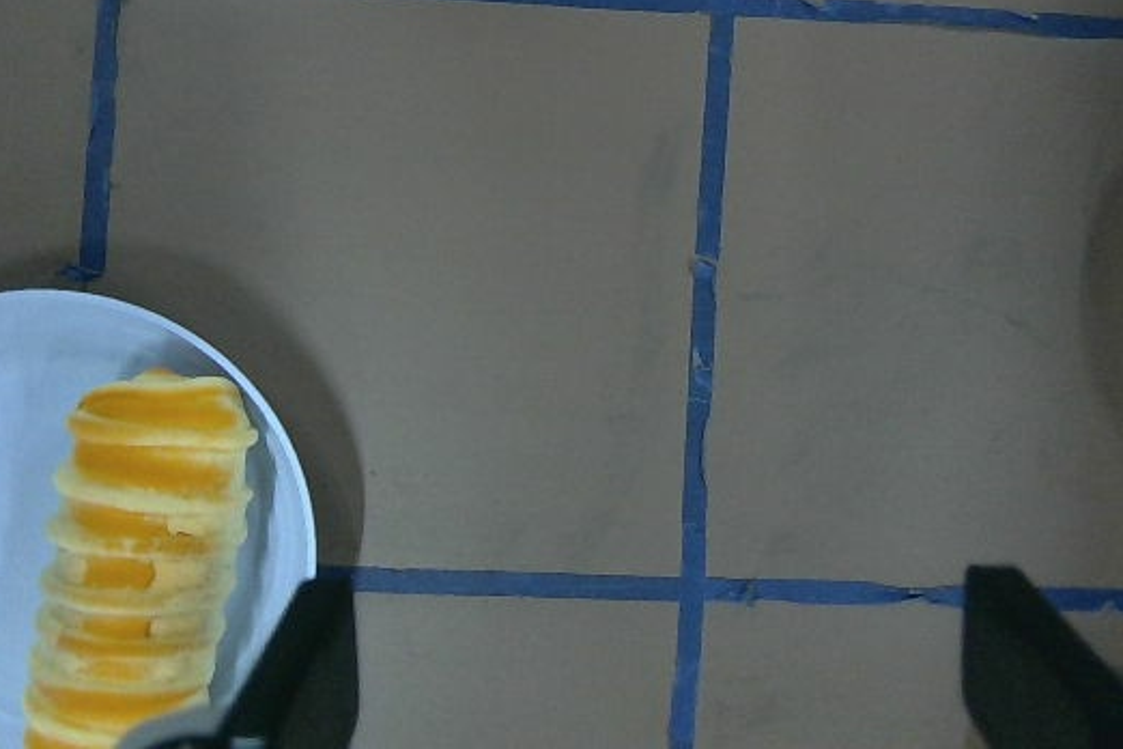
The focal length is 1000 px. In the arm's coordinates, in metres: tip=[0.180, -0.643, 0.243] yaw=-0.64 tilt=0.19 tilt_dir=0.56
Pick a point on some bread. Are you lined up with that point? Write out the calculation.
Bread: at (134, 599)
Where the gripper would land: (574, 422)
Offset right in the picture ≈ -0.154 m
Offset up in the picture ≈ -0.051 m
Picture right, in the arm's axes = (cos(yaw), sin(yaw)) = (cos(-0.64), sin(-0.64)) = (0.802, -0.597)
Picture up, in the arm's axes = (-sin(yaw), cos(yaw)) = (0.597, 0.802)
Move = offset right × picture right + offset up × picture up = -0.154 × (0.802, -0.597) + (-0.051) × (0.597, 0.802) = (-0.154, 0.051) m
New position = tip + move = (0.180, -0.643) + (-0.154, 0.051) = (0.026, -0.592) m
Distance to move = √((-0.154)² + 0.051²) = 0.162 m
Lined up (within 0.02 m)? 0.162 ≥ 0.02, so no
